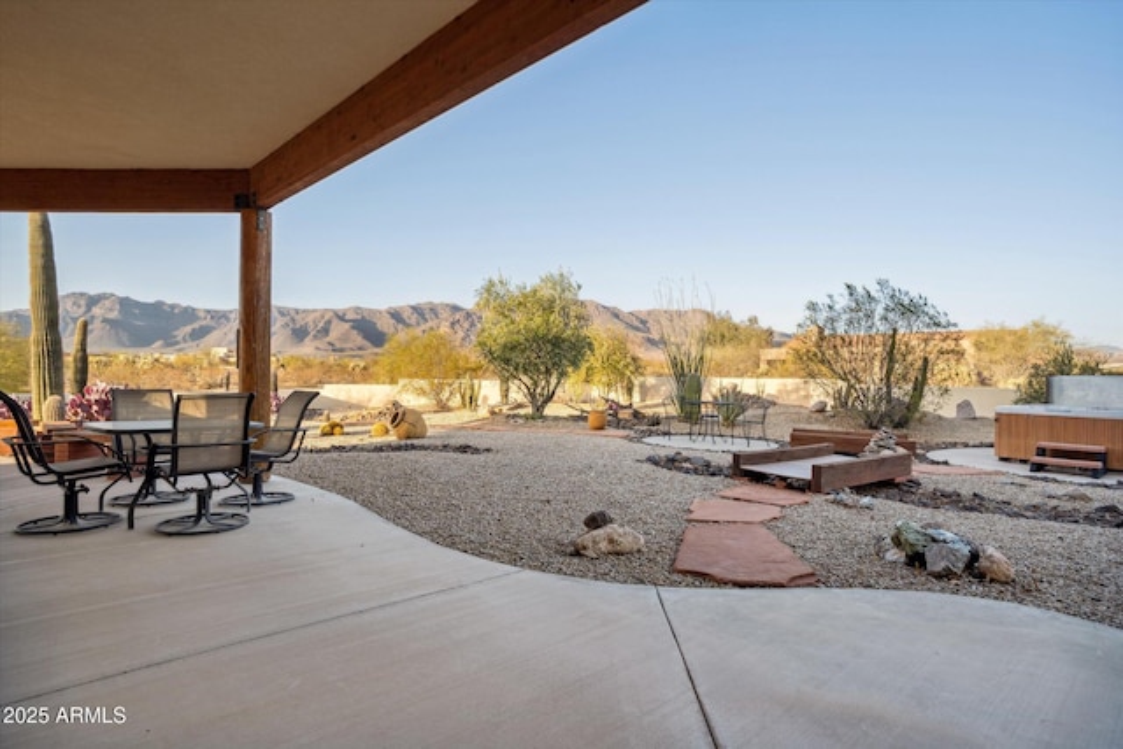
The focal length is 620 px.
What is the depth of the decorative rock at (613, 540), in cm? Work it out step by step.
Opposite edges: (573, 545), (643, 537)
Real size ~ 36.2 cm
Size in the image = sqrt((643 - 573)**2 + (545 - 537)**2) = 70 px
Depth = focal length * real size / size in the image = 620 * 36.2 / 70 = 320.6 cm
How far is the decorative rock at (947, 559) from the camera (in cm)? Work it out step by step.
Opposite edges: (924, 559), (969, 559)
Real size ~ 21.1 cm
Size in the image = 969 - 924 = 45 px
Depth = focal length * real size / size in the image = 620 * 21.1 / 45 = 290.7 cm
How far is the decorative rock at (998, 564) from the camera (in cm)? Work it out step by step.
Opposite edges: (976, 566), (1012, 566)
Real size ~ 16.6 cm
Size in the image = 1012 - 976 = 36 px
Depth = focal length * real size / size in the image = 620 * 16.6 / 36 = 285.9 cm
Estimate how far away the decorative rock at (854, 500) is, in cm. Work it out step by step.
Opposite edges: (827, 496), (874, 501)
Real size ~ 34.0 cm
Size in the image = sqrt((874 - 827)**2 + (501 - 496)**2) = 47 px
Depth = focal length * real size / size in the image = 620 * 34.0 / 47 = 448.5 cm
